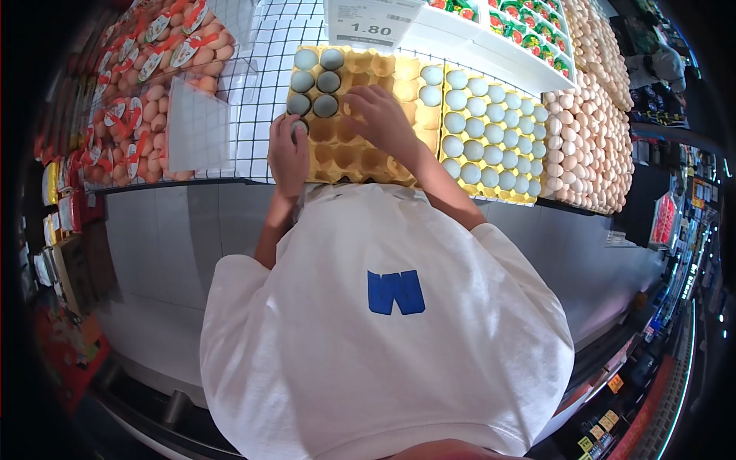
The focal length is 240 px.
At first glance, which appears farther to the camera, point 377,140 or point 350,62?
point 350,62

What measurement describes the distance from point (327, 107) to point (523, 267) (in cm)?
40.0

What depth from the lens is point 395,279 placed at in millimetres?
227

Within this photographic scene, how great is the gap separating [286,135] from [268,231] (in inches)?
6.45

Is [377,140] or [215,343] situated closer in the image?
[215,343]

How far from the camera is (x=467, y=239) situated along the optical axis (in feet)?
0.893

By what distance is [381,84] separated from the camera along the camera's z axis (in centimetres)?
38.7

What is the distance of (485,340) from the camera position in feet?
0.571

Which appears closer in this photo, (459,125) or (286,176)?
(286,176)

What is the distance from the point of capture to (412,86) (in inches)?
15.50

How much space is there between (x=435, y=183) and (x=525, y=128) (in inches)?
12.66

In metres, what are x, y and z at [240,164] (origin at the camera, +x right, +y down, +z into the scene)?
(-0.301, -0.153, 0.426)

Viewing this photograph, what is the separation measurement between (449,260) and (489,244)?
12.1cm

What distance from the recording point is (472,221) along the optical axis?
358 mm

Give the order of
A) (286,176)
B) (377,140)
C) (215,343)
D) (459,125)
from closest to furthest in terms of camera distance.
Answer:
(215,343)
(377,140)
(286,176)
(459,125)

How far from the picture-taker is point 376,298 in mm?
207

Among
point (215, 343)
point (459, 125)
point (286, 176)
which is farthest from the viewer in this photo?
point (459, 125)

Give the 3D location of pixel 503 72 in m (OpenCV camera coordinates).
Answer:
(0.320, -0.418, 0.433)

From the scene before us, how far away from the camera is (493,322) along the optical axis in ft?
0.617

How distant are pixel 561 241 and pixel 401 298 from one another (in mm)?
2156

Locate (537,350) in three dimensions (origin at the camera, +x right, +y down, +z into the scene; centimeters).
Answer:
(14.1, 10.3, 15.6)

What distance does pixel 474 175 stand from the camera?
16.98 inches

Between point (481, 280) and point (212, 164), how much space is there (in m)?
0.546
